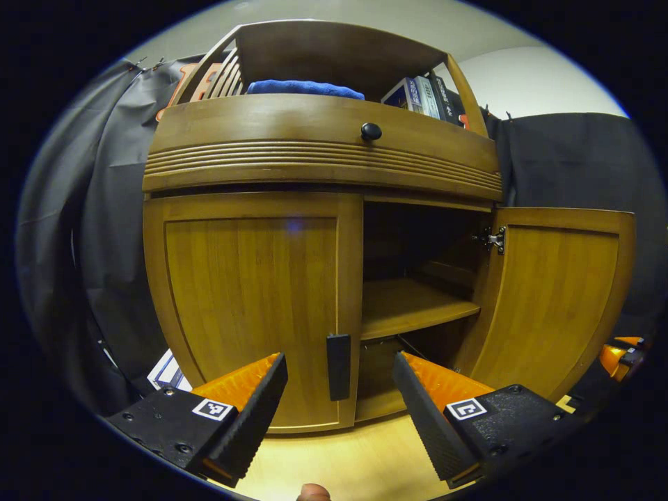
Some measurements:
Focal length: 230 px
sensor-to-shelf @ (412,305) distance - 37 centimetres
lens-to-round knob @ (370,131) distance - 22 centimetres
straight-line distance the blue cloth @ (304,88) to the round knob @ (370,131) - 14 centimetres
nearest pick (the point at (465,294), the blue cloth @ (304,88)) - The blue cloth @ (304,88)
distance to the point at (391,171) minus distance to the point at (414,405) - 16 centimetres
